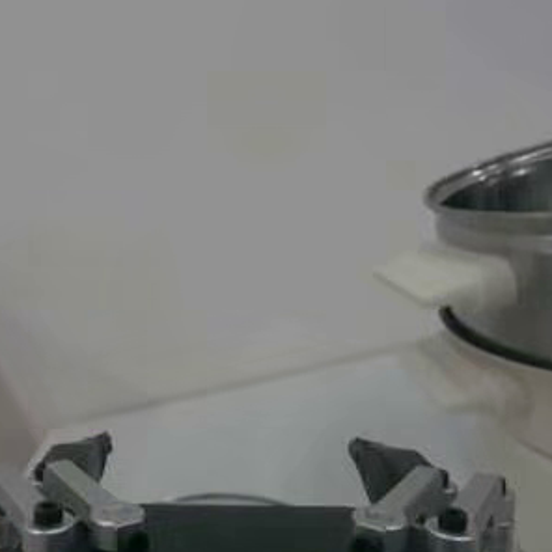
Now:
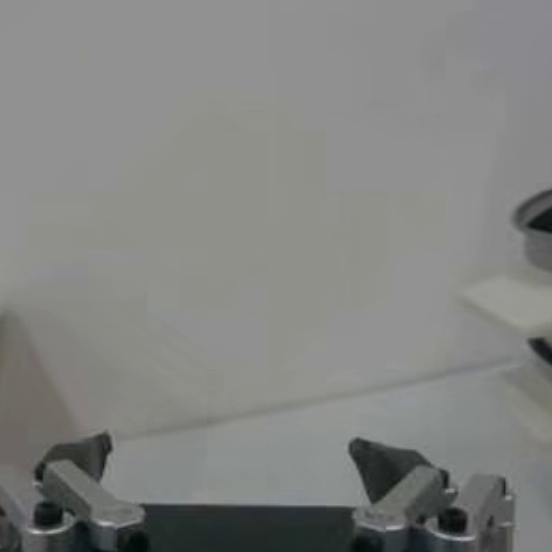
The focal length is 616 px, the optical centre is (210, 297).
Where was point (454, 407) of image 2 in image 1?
[387, 384]
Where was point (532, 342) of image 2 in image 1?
[441, 311]
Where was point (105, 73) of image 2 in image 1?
[40, 54]
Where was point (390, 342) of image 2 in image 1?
[328, 322]
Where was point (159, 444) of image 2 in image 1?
[102, 427]
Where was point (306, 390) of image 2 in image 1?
[247, 371]
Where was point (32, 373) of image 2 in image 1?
out of view
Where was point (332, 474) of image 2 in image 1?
[268, 451]
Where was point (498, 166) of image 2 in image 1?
[429, 150]
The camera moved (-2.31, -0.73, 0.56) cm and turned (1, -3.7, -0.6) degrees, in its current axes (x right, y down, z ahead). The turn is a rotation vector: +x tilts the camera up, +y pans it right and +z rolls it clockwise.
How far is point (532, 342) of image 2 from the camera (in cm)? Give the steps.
Same point in image 1: (441, 311)
Lens distortion: small
With the camera's turn undone = (441, 311) rotated by (-1, 3.7, 0.6) degrees = (487, 325)
Parallax in x = 487 − 532 = -45 px
Pixels from centre = 487 − 210 = 277 px
Depth = (focal length × move right − pixels from centre × move ahead) ÷ parallax = (616 × (-2.31) − 277 × 0.56) ÷ (-45) = (-1422.96 − 155.12) ÷ (-45) = -1578.08 ÷ (-45) = 35.1 cm
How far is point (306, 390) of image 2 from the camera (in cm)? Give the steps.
Same point in image 1: (247, 371)
Lens distortion: small
With the camera's turn undone = (247, 371) rotated by (-1, 3.7, 0.6) degrees = (286, 383)
Parallax in x = 286 − 306 = -20 px
Pixels from centre = 286 − 210 = 76 px
Depth = (focal length × move right − pixels from centre × move ahead) ÷ parallax = (616 × (-2.31) − 76 × 0.56) ÷ (-20) = (-1422.96 − 42.56) ÷ (-20) = -1465.52 ÷ (-20) = 73.3 cm
